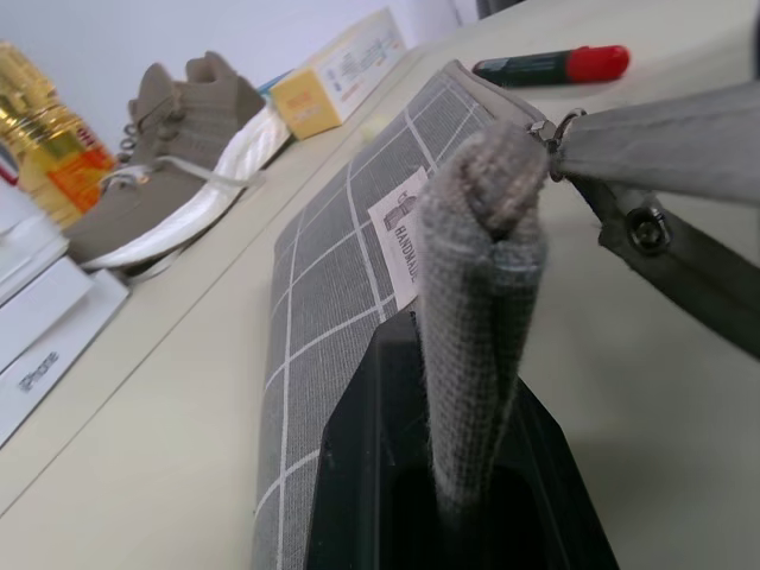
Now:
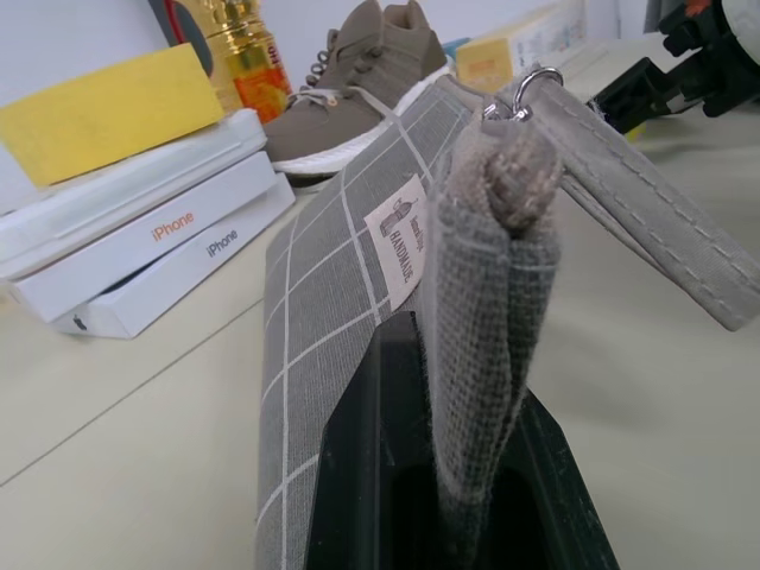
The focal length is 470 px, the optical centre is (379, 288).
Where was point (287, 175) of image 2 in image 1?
[111, 269]
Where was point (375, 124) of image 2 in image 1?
[198, 189]
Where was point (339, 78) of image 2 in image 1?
[146, 152]
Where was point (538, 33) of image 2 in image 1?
[348, 54]
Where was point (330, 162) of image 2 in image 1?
[157, 241]
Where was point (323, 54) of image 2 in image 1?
[130, 126]
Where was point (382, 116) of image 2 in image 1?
[204, 180]
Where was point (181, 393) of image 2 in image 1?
out of view
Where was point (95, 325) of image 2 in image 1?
out of view
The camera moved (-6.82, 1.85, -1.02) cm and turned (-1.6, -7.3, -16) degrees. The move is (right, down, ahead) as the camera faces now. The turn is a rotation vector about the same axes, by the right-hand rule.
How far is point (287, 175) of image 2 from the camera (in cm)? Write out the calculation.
In image 1: (111, 269)
Lens distortion: small
Corrected for the turn = (111, 269) rotated by (1.6, 7.3, 16) degrees = (200, 196)
Parallax in x = 200 - 287 = -87 px
Pixels from centre = 200 - 379 = -179 px
Depth = (focal length * move right - pixels from centre * move ahead) / parallax = (470 * (-6.82) - (-179) * (-1.02)) / (-87) = (-3205.4 - 182.58) / (-87) = -3387.98 / (-87) = 38.9 cm
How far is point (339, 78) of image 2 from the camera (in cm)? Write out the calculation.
In image 1: (146, 152)
Lens distortion: small
Corrected for the turn = (146, 152) rotated by (1.6, 7.3, 16) degrees = (259, 96)
Parallax in x = 259 - 339 = -80 px
Pixels from centre = 259 - 379 = -120 px
Depth = (focal length * move right - pixels from centre * move ahead) / parallax = (470 * (-6.82) - (-120) * (-1.02)) / (-80) = (-3205.4 - 122.4) / (-80) = -3327.8 / (-80) = 41.6 cm
